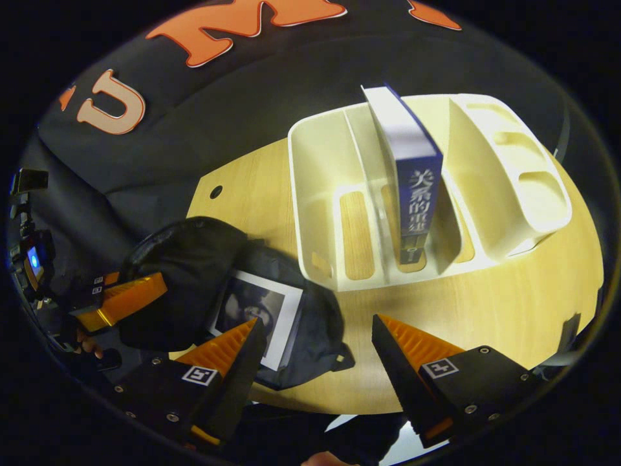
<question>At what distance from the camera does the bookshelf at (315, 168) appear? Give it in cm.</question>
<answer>approximately 32.9 cm</answer>
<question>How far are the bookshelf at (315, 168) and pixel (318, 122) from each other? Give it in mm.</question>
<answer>approximately 95 mm</answer>
